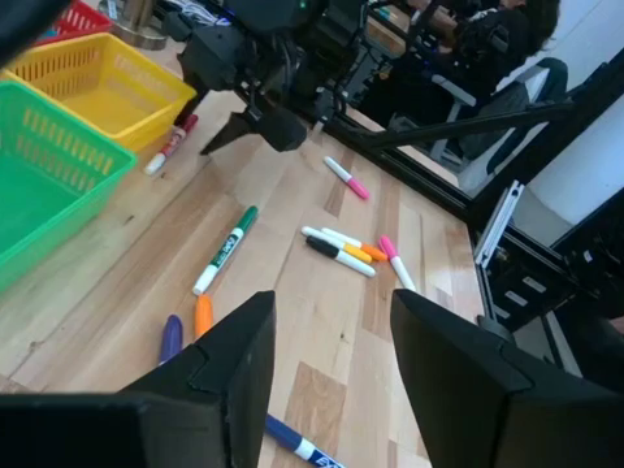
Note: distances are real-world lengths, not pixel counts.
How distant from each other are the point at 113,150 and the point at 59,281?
0.105 meters

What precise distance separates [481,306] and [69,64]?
0.556 m

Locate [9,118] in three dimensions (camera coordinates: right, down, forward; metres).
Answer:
(-0.233, -0.089, 0.314)

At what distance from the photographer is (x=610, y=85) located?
1.916ft

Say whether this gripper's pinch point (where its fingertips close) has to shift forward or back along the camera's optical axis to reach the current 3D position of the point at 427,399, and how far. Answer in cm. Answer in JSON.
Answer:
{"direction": "back", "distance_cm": 2.5}

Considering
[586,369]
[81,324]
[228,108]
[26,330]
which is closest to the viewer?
[26,330]

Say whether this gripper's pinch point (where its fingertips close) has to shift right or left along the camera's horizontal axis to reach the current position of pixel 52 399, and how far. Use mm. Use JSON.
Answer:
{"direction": "left", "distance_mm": 28}

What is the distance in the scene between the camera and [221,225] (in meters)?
0.409

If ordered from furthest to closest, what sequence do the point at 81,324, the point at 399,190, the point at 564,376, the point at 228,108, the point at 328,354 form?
the point at 399,190, the point at 228,108, the point at 328,354, the point at 81,324, the point at 564,376

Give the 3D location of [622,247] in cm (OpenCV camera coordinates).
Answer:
(52.3, 2.3, 71.9)

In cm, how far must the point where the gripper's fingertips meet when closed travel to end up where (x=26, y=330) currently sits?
23.2

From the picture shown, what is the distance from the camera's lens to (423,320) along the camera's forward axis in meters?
0.086

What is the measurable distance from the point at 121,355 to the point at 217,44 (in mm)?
284

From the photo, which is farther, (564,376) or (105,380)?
(105,380)

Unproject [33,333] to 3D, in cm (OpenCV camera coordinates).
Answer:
(-17.1, 6.1, 25.1)

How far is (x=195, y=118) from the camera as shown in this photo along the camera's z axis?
48.1 cm

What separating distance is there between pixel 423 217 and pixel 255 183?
0.302 m

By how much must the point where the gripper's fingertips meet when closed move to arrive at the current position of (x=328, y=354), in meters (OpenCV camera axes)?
(0.007, 0.085, 0.257)

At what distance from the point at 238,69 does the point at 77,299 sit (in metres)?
0.243

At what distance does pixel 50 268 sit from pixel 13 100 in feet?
0.438

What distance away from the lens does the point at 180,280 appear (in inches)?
13.31

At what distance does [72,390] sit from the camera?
24.0 centimetres

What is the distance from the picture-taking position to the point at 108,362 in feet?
0.863

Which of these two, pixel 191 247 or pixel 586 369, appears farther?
pixel 586 369

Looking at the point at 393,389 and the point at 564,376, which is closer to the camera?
the point at 564,376

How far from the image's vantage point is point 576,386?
0.201 feet

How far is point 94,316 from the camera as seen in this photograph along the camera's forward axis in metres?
0.278
